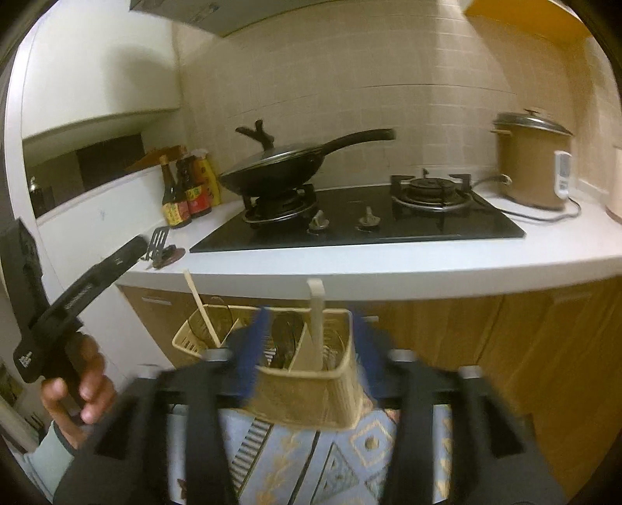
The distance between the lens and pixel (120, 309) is 59 centimetres.
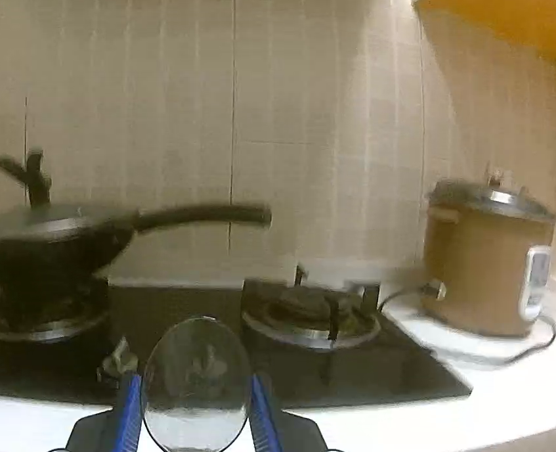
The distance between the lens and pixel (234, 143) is 83 centimetres.
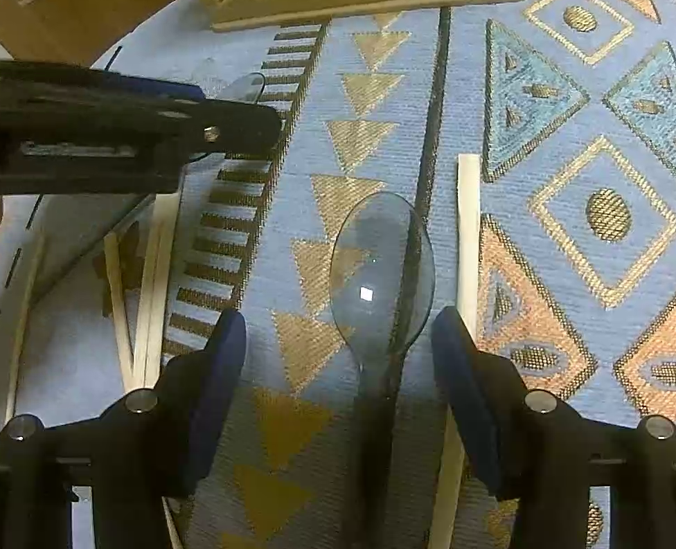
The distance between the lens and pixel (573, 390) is 11 centimetres.
